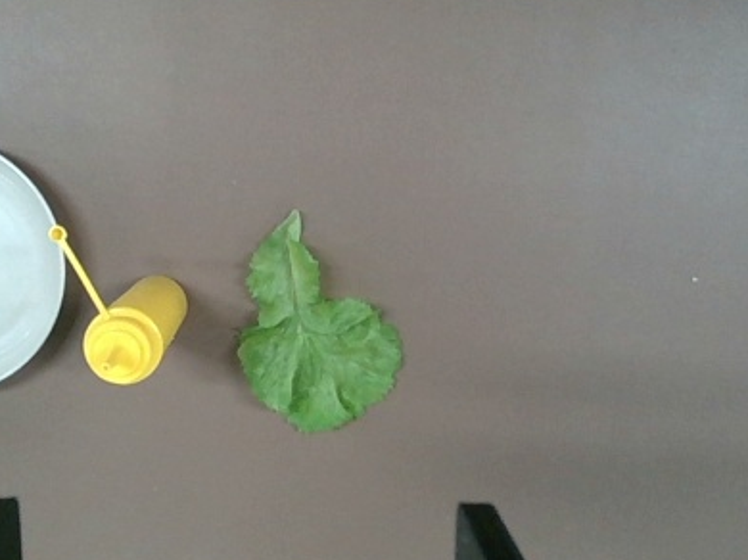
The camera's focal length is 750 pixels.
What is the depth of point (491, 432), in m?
0.578
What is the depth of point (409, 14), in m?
0.550
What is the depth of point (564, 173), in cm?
55.8
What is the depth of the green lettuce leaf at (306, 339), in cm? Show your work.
Physical span ≈ 13.7 cm
Opposite edges: (250, 272), (364, 408)
Span in pixels = sqrt((364 - 250)^2 + (408 - 272)^2) = 177 px
Distance from the camera = focal length * physical span / span in pixels = 750 * 13.7 / 177 = 58.1 cm
